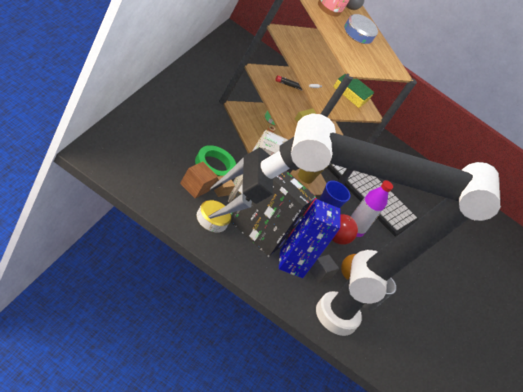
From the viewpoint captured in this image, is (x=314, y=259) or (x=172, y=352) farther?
(x=172, y=352)

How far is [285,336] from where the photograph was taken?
3.50m

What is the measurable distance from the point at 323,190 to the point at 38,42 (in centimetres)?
168.2

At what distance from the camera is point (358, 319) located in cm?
250.3

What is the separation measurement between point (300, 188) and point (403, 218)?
0.53 metres

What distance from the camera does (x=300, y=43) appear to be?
2.74 meters

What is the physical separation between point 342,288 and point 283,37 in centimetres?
72.6

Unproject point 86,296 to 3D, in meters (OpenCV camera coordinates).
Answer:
(-0.567, 0.324, 3.234)

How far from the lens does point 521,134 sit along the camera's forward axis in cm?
499.0

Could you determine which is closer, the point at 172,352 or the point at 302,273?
the point at 302,273

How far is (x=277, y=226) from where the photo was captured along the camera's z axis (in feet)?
8.24

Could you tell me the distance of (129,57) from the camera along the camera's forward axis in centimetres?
251.0

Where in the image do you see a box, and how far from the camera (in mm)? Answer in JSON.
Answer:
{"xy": [310, 238], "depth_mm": 2471}

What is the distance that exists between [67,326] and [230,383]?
55.8 cm

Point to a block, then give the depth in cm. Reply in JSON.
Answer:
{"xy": [198, 180], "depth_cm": 256.5}

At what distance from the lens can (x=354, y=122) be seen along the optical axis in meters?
3.16

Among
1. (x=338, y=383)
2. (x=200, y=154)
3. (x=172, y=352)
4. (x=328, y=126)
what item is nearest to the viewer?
(x=328, y=126)

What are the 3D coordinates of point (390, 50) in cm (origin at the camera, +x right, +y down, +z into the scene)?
(33.8, -38.3, 262.7)

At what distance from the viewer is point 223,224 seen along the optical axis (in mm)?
2525
